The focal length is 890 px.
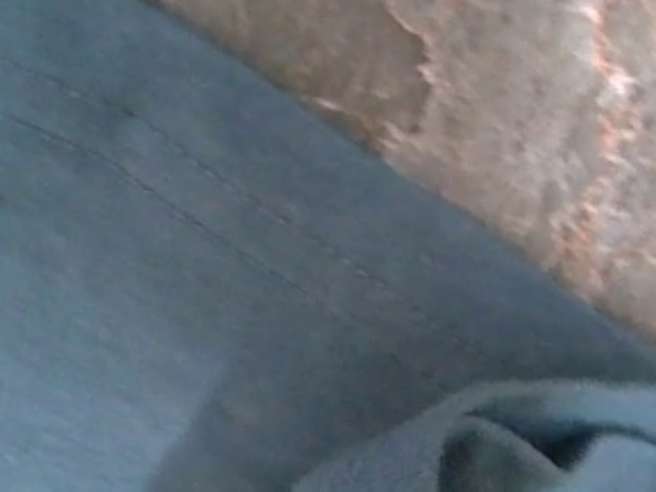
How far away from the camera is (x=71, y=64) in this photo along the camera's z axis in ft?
0.33

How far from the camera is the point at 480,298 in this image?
0.10m

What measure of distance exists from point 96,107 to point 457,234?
0.143ft

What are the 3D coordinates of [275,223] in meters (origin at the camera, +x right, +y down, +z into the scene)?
(-0.006, -0.003, 0.105)

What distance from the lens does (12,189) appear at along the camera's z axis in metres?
0.11

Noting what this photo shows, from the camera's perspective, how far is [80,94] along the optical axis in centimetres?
10.3

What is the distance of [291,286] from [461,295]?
2.0 centimetres

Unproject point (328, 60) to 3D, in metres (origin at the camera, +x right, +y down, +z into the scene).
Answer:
(0.000, -0.020, 0.098)

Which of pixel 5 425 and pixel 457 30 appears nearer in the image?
pixel 457 30

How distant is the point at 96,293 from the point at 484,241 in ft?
0.16

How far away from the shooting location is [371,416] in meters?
0.11

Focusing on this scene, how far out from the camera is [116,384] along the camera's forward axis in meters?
0.12

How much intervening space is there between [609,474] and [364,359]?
33mm

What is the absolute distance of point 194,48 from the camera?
0.324ft

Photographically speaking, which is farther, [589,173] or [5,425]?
[5,425]

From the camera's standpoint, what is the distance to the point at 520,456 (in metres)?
0.10

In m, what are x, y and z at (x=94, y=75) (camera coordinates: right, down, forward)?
(-0.026, -0.019, 0.101)

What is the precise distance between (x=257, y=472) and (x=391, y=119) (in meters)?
0.05

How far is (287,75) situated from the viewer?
0.326 ft

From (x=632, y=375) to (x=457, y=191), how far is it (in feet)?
0.10
